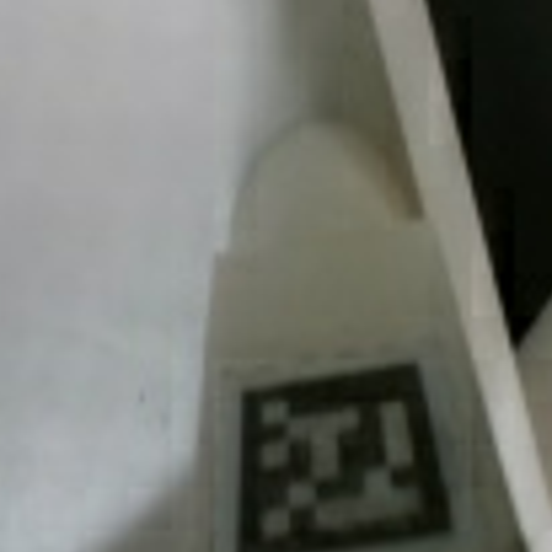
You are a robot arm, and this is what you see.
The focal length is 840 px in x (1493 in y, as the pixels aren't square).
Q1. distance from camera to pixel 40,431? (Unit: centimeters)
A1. 15.0

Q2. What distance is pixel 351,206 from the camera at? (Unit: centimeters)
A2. 12.9

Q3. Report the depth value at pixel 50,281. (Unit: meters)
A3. 0.144

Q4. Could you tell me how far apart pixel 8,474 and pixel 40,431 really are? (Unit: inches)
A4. 0.3

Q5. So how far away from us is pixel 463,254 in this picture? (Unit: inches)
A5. 4.7

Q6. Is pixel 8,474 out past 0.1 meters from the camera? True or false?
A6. True

